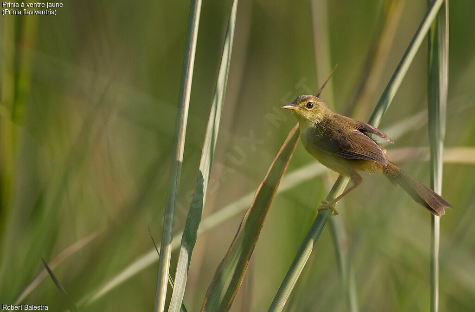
- the small bird located at (353, 151) long side: 12.0 cm
- the small bird located at (353, 151) depth estimate: 33.5 cm
